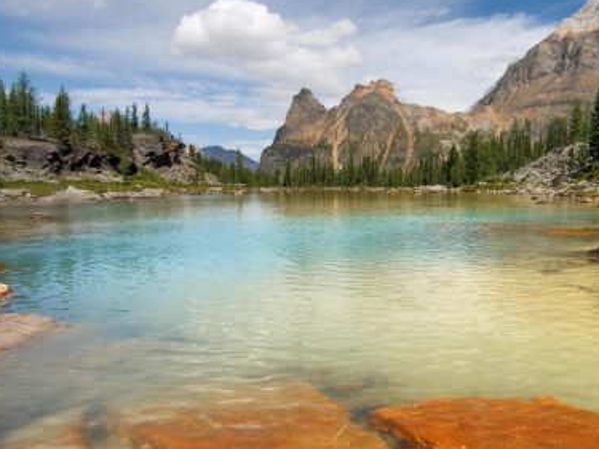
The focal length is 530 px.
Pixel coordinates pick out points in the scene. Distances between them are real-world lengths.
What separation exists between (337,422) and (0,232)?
54.9 metres

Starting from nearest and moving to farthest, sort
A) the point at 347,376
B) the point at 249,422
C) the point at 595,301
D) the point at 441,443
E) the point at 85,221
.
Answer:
the point at 441,443
the point at 249,422
the point at 347,376
the point at 595,301
the point at 85,221

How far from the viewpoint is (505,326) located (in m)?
17.4

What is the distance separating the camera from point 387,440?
31.6 feet

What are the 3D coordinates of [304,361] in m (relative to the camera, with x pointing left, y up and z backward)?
(-0.19, -3.89, -15.24)

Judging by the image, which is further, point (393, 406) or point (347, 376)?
point (347, 376)

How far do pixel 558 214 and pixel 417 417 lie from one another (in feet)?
206

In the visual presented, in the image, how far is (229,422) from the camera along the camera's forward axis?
36.7 feet

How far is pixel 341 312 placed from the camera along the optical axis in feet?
67.3

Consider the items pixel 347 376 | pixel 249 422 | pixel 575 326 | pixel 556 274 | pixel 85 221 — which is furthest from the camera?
pixel 85 221

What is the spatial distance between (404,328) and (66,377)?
10088 mm

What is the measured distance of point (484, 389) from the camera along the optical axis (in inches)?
490

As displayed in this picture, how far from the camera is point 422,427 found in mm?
9830

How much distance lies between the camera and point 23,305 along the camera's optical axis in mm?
23972

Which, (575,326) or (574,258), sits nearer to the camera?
(575,326)

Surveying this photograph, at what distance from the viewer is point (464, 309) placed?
20.1 metres

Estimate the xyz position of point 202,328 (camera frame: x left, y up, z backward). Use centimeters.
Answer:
(330, -361, -1923)

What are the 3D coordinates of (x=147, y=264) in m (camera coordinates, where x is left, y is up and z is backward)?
(9.06, -2.40, -33.89)

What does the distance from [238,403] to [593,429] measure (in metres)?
7.44

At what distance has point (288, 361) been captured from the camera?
15.3 meters

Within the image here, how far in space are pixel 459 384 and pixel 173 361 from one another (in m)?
7.99

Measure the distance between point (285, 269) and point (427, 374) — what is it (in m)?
17.7

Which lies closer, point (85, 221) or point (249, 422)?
point (249, 422)
